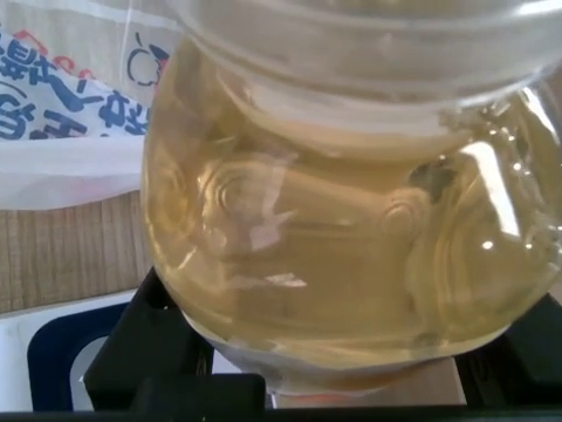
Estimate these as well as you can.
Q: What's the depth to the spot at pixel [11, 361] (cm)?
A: 13.1 cm
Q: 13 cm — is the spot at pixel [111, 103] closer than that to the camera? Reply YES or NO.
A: NO
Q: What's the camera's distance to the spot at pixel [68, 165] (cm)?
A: 12.9 cm
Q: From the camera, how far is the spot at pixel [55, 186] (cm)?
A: 13.8 cm
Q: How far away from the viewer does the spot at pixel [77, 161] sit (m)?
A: 0.131 m
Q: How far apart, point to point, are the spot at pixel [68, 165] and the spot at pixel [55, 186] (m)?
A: 0.014 m
